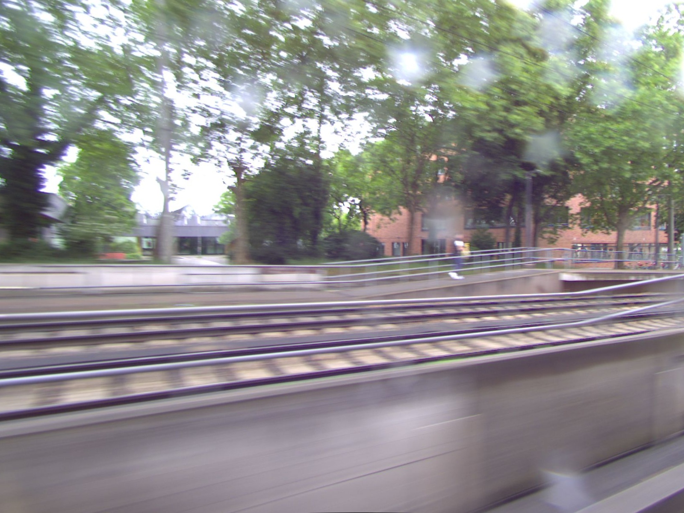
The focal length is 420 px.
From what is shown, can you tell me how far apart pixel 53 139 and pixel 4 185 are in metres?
3.65

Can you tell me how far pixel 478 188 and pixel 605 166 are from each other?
639cm

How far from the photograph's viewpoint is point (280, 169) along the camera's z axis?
2563cm

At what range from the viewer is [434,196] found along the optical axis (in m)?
31.0

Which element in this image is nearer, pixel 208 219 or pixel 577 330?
pixel 577 330

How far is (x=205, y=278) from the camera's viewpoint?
12298mm

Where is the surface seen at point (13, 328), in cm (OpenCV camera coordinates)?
(-578, 122, 772)

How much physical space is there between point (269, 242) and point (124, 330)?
60.0 feet

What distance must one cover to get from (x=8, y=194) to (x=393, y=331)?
25.0 m

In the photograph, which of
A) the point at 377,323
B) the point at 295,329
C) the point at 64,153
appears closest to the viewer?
the point at 295,329

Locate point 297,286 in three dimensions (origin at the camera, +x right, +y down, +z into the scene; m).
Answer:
(-1.42, 0.94, 13.61)

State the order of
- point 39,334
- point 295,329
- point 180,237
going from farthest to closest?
point 180,237 → point 295,329 → point 39,334

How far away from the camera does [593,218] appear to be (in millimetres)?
33458

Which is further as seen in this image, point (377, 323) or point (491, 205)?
point (491, 205)

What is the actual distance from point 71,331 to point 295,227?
21.3m

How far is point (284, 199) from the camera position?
25.0m

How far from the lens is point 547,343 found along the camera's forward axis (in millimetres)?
7477

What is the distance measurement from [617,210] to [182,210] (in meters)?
62.1

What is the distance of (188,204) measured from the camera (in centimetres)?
7200

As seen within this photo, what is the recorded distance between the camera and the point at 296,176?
25465 millimetres

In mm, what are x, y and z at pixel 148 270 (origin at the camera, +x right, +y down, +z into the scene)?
(-5188, 372, 11593)

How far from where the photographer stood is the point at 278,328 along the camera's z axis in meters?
8.27

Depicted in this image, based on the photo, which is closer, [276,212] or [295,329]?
[295,329]
